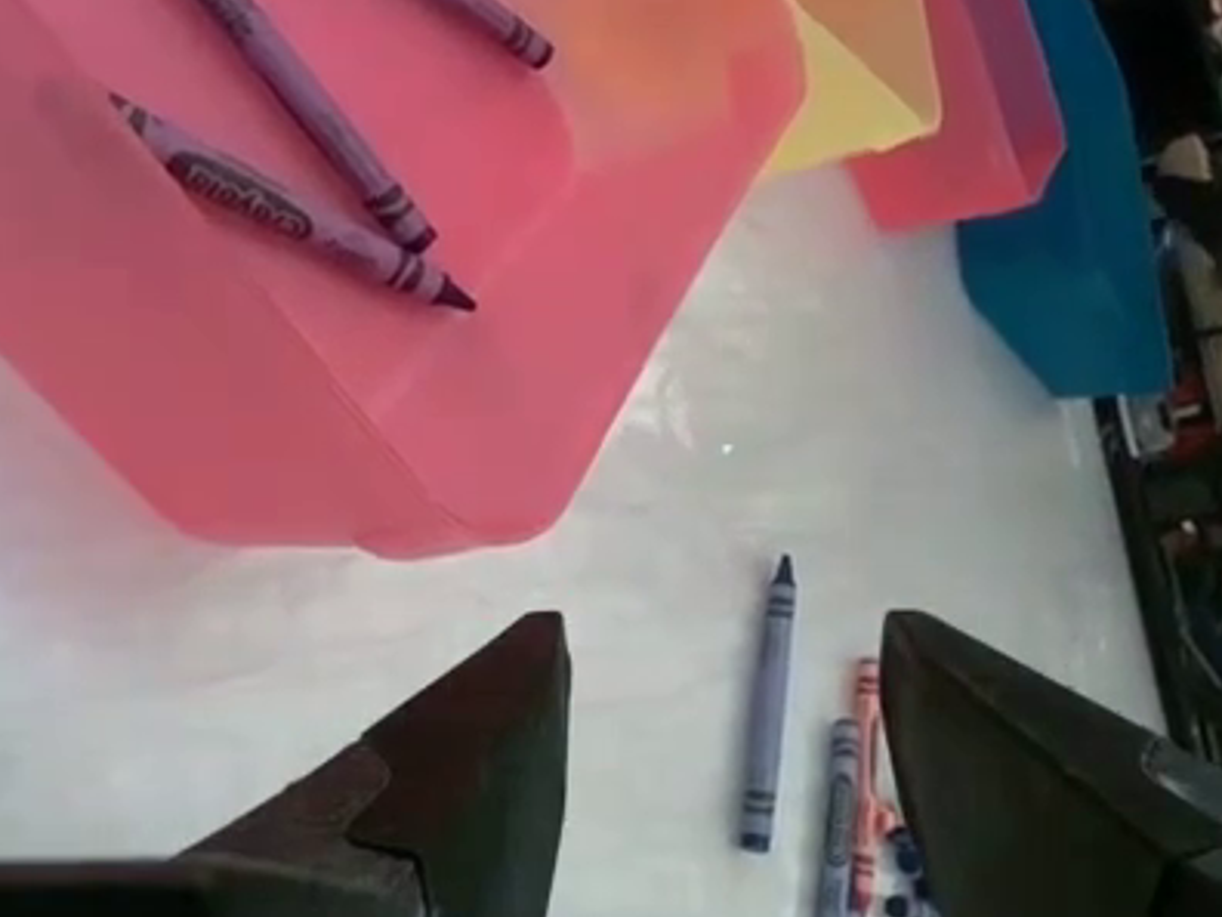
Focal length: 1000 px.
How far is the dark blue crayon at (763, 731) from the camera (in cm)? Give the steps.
Physical span: about 9.1 cm
Edge pixels: (751, 849), (782, 558)
Span in the image = sqrt((782 - 751)^2 + (849 - 558)^2) = 293 px
Depth = focal length * physical span / span in the image = 1000 * 9.1 / 293 = 31.1 cm
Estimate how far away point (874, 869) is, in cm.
33.0
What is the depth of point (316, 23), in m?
0.213
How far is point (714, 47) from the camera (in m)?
0.263
